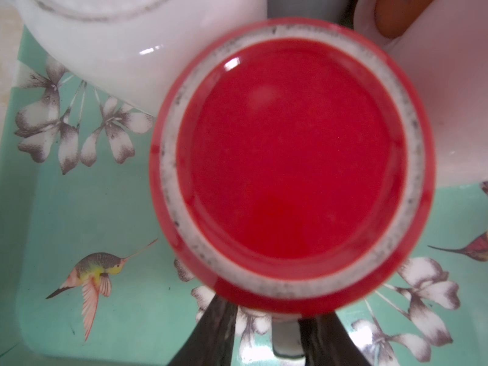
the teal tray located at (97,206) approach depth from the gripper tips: 59 millimetres
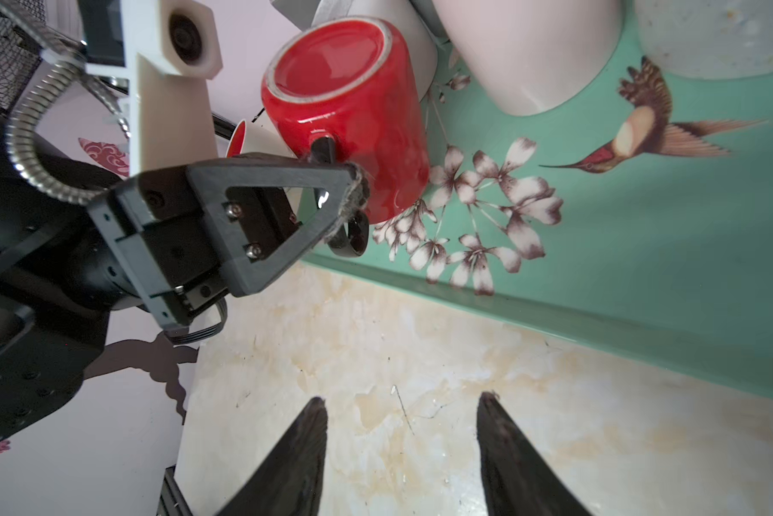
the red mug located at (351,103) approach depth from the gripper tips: 95 millimetres
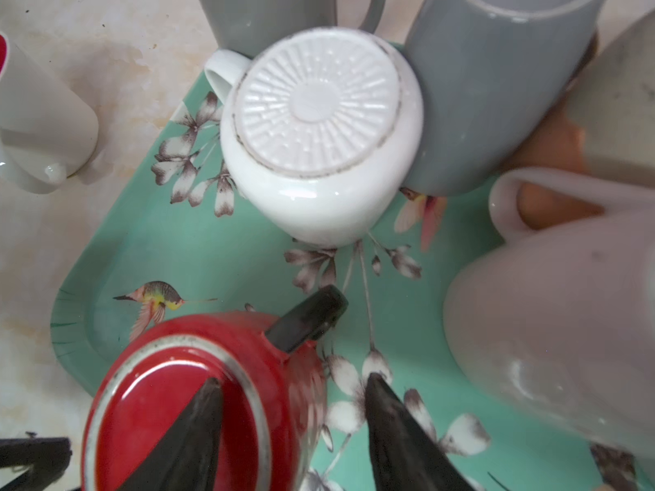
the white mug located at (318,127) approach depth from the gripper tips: 63 millimetres
